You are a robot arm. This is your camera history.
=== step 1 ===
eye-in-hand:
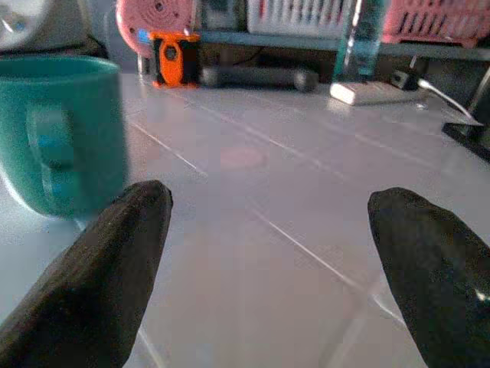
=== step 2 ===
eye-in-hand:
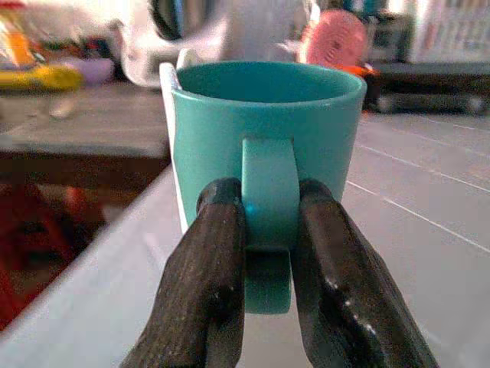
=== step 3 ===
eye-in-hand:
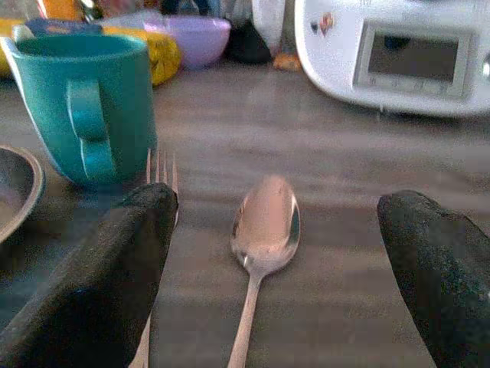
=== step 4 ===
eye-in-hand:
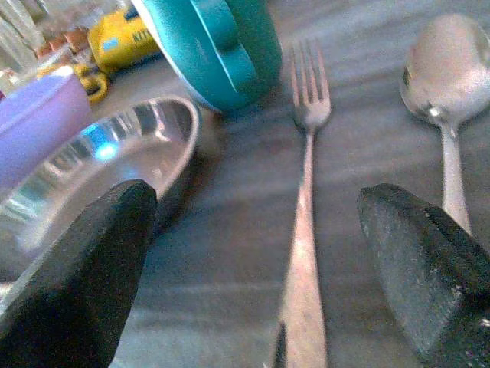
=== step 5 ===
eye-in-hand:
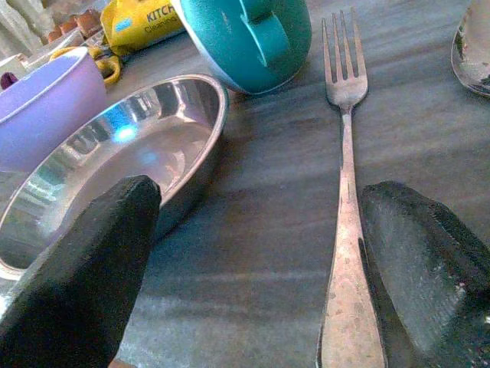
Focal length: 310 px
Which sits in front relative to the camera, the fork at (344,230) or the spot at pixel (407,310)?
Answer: The spot at pixel (407,310)
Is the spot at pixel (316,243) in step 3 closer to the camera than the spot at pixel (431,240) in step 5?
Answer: Nope
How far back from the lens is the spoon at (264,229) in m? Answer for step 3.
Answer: About 0.167m
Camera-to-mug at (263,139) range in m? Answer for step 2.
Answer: About 0.094m
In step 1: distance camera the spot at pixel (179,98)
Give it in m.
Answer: About 0.457m
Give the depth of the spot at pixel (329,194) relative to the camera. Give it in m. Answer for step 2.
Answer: About 0.083m
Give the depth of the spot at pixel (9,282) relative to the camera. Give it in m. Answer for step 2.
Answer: About 0.892m
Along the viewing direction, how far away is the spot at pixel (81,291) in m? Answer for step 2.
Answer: About 0.193m
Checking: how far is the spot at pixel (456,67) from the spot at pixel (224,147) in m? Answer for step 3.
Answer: About 0.265m
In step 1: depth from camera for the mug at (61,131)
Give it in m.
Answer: About 0.159m
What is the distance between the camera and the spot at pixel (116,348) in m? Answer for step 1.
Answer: About 0.064m
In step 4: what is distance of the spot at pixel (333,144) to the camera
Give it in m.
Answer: About 0.150m
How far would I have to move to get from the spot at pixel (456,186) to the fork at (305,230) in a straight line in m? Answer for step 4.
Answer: About 0.054m
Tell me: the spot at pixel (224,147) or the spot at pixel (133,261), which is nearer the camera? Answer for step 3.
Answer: The spot at pixel (133,261)
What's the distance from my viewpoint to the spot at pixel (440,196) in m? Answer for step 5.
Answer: About 0.101m
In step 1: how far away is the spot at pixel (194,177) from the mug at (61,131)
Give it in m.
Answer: About 0.116m
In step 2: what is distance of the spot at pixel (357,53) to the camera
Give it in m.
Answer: About 0.614m
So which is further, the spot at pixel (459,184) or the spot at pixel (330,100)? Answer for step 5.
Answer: The spot at pixel (330,100)
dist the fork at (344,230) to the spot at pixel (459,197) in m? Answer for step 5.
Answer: About 0.038m
